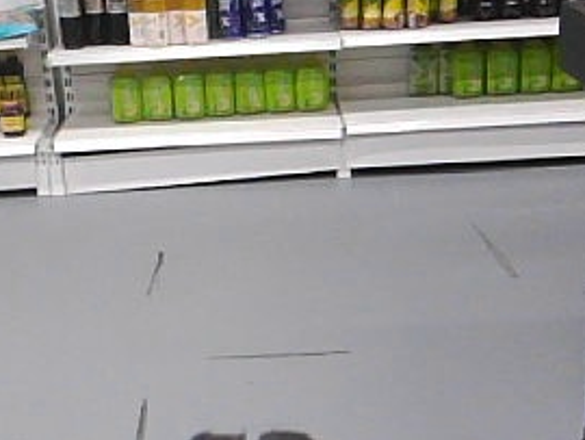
1. distance camera pixel [341, 252]
A) 4.01 metres
B) 1.81 metres
C) 2.70 metres
C)
2. which of pixel [391, 332] and pixel [486, 122] does the camera see from farther away
A) pixel [486, 122]
B) pixel [391, 332]
A)
3. what is distance between pixel [391, 332] and pixel [308, 79]
A) 1.29 metres
B) 2.26 metres
A)
4. Does pixel [471, 189] lie beyond 1.9 metres of the camera?
A) Yes
B) No
A)
5. How much more remote from the camera is pixel [85, 105] than pixel [462, 200]?
A) 0.52 metres
B) 0.29 metres
A)
